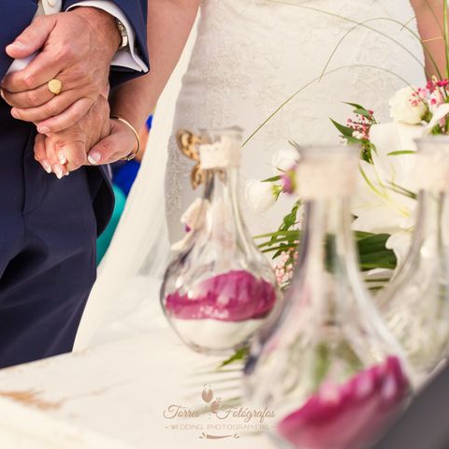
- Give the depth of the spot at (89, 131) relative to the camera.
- 137.5 cm
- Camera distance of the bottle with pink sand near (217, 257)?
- 104.3 cm
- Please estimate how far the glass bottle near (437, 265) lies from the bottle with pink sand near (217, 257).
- 20.6 cm
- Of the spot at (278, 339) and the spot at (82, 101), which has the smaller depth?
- the spot at (278, 339)
